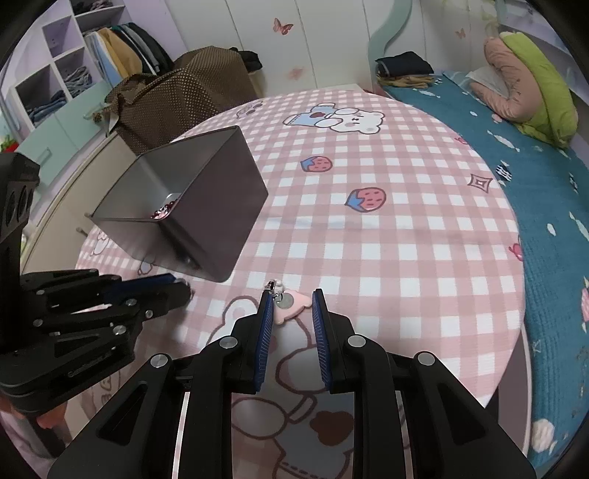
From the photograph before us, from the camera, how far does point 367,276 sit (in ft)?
0.43

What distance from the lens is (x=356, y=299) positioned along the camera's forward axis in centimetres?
12.4

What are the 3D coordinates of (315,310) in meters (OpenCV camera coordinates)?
(0.012, 0.031, 0.105)

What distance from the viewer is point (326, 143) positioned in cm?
22.6

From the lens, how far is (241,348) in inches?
2.97

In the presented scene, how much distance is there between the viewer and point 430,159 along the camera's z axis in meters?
0.17

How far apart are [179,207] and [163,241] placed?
0.102 feet

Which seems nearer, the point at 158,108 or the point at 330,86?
the point at 158,108

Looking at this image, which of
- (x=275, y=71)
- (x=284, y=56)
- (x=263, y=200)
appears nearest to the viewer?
(x=263, y=200)

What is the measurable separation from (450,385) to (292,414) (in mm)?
81

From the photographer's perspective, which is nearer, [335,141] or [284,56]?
[335,141]

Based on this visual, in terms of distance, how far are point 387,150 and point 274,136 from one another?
0.465ft

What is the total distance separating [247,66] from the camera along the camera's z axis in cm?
100.1

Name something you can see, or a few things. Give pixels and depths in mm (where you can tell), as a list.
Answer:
- silver clasp (270, 286)
- tin (217, 220): 139 mm

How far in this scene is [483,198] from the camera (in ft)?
0.44

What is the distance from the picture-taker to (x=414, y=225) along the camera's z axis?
14.1 centimetres

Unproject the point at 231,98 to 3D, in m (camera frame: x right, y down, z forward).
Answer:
(-0.256, -0.642, 0.824)

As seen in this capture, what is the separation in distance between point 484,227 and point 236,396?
0.20 metres
